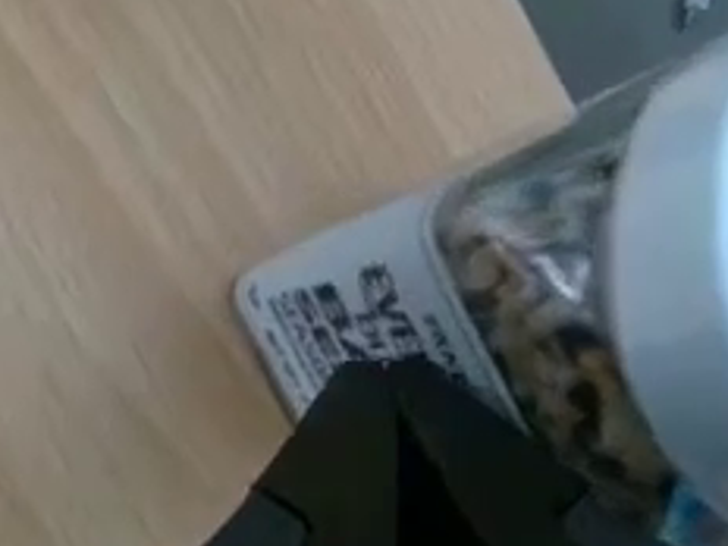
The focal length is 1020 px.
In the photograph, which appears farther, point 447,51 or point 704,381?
point 447,51

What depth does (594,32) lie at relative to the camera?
1263mm

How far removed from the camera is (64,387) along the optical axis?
15.0 cm

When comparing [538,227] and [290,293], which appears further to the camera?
[290,293]

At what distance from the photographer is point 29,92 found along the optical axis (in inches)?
6.01

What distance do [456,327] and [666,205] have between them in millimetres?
34

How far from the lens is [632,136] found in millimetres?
82

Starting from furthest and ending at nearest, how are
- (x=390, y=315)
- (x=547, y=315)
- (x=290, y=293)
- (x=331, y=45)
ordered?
(x=331, y=45) > (x=290, y=293) > (x=390, y=315) > (x=547, y=315)

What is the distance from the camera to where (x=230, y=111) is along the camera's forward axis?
165mm

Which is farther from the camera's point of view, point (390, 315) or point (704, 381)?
point (390, 315)

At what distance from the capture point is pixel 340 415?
9.0 centimetres

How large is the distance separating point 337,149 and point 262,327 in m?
0.04

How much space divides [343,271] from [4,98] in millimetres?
63

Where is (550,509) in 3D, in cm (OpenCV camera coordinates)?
(1.3, 1.7, 7.3)

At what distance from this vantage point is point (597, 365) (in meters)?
0.09

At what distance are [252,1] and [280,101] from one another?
1.8cm

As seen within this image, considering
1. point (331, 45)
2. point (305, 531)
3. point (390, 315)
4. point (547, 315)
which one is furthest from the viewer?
point (331, 45)

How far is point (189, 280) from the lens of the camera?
16.0 cm

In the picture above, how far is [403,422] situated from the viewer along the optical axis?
0.09m

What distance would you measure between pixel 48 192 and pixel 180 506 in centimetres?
5.2

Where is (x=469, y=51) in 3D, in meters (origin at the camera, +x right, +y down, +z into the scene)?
(0.019, -0.040, 0.184)

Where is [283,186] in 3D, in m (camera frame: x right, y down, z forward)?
(-0.013, -0.014, 0.168)
